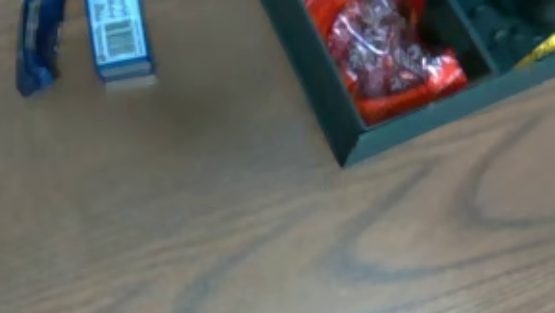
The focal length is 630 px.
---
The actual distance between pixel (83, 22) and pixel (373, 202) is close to 24.9cm.
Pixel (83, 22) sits 46.1cm from the camera.
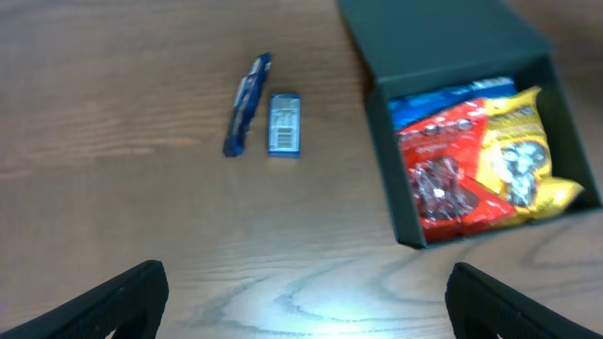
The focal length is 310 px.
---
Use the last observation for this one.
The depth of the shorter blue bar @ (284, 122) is 38.0cm.
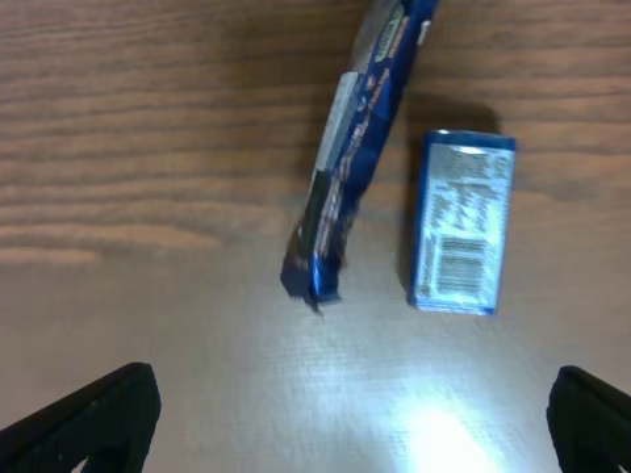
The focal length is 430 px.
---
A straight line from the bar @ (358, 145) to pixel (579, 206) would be 11.2cm long.
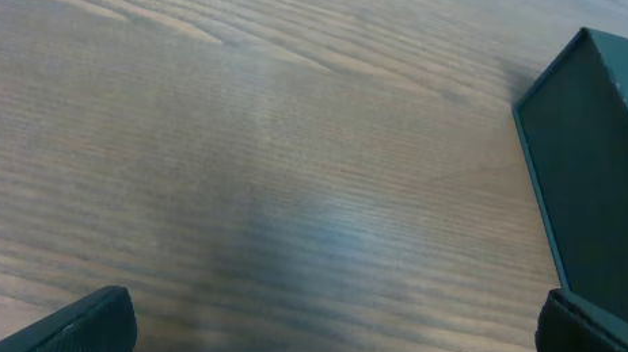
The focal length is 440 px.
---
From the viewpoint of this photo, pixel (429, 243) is 24.7cm away.
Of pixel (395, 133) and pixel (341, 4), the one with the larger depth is pixel (341, 4).
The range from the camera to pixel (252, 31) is 30.7cm.
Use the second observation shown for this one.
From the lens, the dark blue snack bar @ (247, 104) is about 38.1cm away.
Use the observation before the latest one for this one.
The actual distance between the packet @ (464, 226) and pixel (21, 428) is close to 15.7cm.
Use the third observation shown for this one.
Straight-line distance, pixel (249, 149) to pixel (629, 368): 21.6cm.
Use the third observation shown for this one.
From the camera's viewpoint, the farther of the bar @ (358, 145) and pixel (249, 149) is pixel (249, 149).
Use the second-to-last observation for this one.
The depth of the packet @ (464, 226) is 17.7cm.
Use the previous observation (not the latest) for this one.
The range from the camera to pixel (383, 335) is 21.0cm.
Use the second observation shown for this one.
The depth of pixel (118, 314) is 7.3cm.
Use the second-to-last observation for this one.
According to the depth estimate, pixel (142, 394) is 9.3cm from the camera.
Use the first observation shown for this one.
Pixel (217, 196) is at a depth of 43.0cm.
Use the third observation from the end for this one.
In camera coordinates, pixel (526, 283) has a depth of 37.6cm.
